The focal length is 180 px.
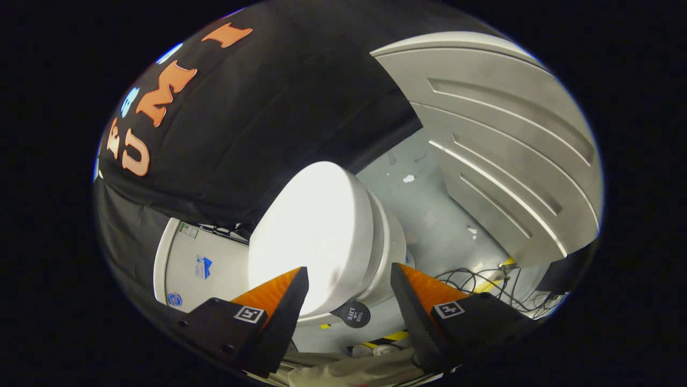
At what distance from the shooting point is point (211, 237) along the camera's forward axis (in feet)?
1.52

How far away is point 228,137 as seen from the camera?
26.33 inches

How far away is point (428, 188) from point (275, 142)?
0.78m

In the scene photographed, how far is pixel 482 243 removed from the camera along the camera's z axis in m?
0.47

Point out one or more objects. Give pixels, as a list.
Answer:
- closed toilet lid [311,236]

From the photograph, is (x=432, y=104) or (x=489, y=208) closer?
(x=432, y=104)

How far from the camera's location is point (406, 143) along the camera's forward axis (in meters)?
1.01

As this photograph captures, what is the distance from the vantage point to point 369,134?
924mm

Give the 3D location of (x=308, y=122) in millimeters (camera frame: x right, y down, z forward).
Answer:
(-194, -439, 774)

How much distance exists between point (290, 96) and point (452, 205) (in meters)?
0.90

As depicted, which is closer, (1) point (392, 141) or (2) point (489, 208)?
(2) point (489, 208)

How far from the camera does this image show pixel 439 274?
1.598 ft

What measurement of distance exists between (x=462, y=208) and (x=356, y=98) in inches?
30.00

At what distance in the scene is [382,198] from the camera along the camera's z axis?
82.1 centimetres

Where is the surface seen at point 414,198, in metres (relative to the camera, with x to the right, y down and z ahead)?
(0.290, -0.013, 0.740)

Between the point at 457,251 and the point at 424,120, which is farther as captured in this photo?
the point at 457,251

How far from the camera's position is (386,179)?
2.930 ft

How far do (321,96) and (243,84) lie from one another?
1.278 ft
